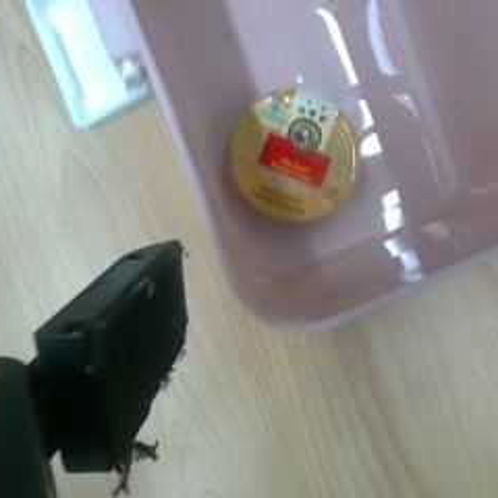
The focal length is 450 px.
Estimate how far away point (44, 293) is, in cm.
23.9
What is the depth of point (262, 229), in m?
0.258
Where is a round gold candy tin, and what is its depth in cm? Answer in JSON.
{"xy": [293, 140], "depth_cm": 22.9}
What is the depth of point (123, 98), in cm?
13.8
